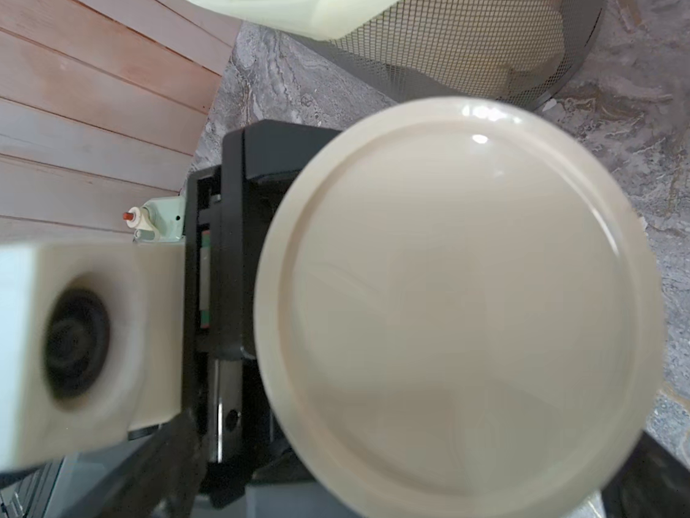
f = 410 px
The cream orange-print liner at (505, 31), left of the hand or right of it? Tell me briefly.
Right, as far as I can tell.

How far forward is the cream orange-print liner at (505, 31), measured from the fingertips along where the gripper points? A rough figure will do. Tell me briefly.
0.24 meters ahead.

